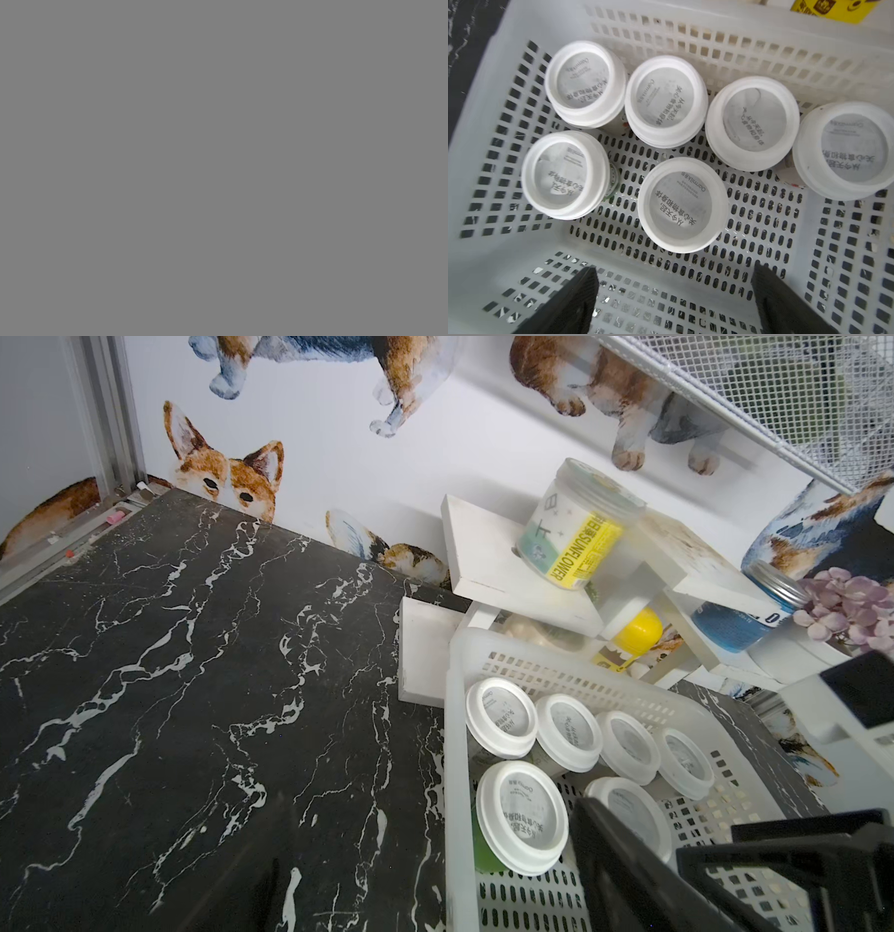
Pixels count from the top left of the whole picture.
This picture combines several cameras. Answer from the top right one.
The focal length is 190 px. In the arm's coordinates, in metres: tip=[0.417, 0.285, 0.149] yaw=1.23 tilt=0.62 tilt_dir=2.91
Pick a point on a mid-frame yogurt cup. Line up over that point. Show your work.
Mid-frame yogurt cup: at (684, 205)
Spot straight below the gripper: (680, 252)
Gap right in the image ≈ 0.002 m
Gap up in the image ≈ 0.031 m
Image right, in the arm's axes = (cos(yaw), sin(yaw)) = (cos(1.23), sin(1.23)) = (0.334, 0.942)
Image up, in the arm's axes = (-sin(yaw), cos(yaw)) = (-0.942, 0.334)
Move = gap right × image right + gap up × image up = 0.002 × (0.334, 0.942) + 0.031 × (-0.942, 0.334) = (-0.029, 0.012) m
New position = tip + move = (0.417, 0.285) + (-0.029, 0.012) = (0.388, 0.297) m
Distance to move = √((-0.029)² + 0.012²) = 0.031 m
Lined up before moving (within 0.02 m)? 0.031 ≥ 0.02, so no
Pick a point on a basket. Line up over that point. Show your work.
Basket: at (468, 260)
Spot straight below the gripper: (680, 252)
Gap right in the image ≈ -0.173 m
Gap up in the image ≈ -0.011 m
Image right, in the arm's axes = (cos(yaw), sin(yaw)) = (cos(1.23), sin(1.23)) = (0.334, 0.942)
Image up, in the arm's axes = (-sin(yaw), cos(yaw)) = (-0.942, 0.334)
Move = gap right × image right + gap up × image up = -0.173 × (0.334, 0.942) + (-0.011) × (-0.942, 0.334) = (-0.047, -0.167) m
New position = tip + move = (0.417, 0.285) + (-0.047, -0.167) = (0.370, 0.118) m
Distance to move = √((-0.047)² + (-0.167)²) = 0.173 m
Lined up before moving (within 0.02 m)? 0.173 ≥ 0.02, so no
